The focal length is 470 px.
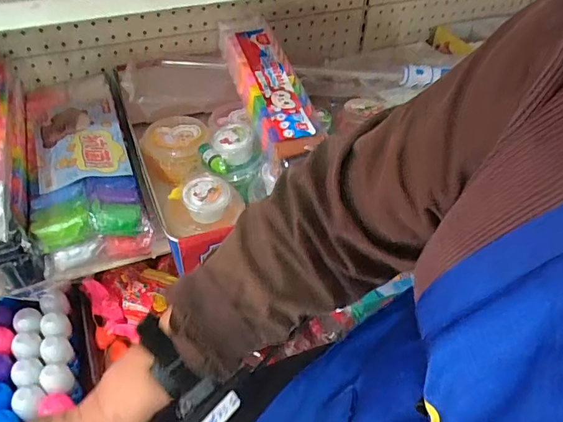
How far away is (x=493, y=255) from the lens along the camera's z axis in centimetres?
21.2

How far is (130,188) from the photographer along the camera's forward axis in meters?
0.569

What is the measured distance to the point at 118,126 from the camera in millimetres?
655

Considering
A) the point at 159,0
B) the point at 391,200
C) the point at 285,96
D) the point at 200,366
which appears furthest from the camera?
the point at 285,96

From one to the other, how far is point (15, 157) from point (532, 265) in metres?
0.572

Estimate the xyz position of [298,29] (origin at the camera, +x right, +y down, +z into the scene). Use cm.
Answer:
(3.0, -32.3, 83.4)

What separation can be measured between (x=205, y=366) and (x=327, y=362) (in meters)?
0.161

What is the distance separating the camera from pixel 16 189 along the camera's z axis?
51.7 centimetres

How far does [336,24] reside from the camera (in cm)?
86.2

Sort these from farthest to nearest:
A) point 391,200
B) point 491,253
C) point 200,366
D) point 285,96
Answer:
point 285,96
point 200,366
point 391,200
point 491,253

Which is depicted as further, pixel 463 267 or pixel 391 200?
pixel 391 200

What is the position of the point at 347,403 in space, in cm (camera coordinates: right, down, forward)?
(5.2, 15.3, 37.4)

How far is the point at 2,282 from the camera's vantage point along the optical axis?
531 millimetres

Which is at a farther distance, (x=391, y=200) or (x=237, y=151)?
(x=237, y=151)

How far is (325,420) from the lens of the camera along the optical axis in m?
0.398

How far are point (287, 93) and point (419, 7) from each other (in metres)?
0.459

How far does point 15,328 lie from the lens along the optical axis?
86.0 centimetres

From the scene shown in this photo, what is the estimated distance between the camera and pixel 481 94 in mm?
242

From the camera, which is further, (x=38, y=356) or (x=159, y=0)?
(x=38, y=356)

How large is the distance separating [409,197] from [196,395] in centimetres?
21.0

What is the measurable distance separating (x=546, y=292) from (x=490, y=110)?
0.309 feet

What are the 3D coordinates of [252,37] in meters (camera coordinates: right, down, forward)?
(-0.042, -0.249, 0.669)

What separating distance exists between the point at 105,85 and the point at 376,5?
0.502 m
